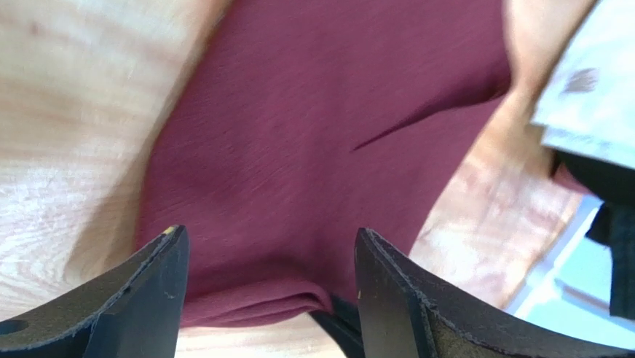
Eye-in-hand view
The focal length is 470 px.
(1) Depth ordering question: pixel column 95, row 250 in front of pixel column 347, row 115 relative to the camera? Reply YES or NO.
Solution: YES
(2) Depth ordering question: pixel column 174, row 135 in front of the napkin at column 338, row 98 relative to the camera? Reply YES or NO.
Solution: YES
(3) Depth ordering question: pixel column 556, row 289 in front of pixel column 388, row 313 relative to the camera? Reply YES or NO.
Solution: NO
(4) Depth ordering question: pixel column 620, row 314 in front of pixel column 76, row 238 relative to the camera? Reply YES or NO.
Solution: NO
(5) What's the as-the-crow-flies distance from pixel column 95, row 250 to the napkin at column 338, row 98, in cm? No need to be exact. Leave out the unit.
Solution: 14
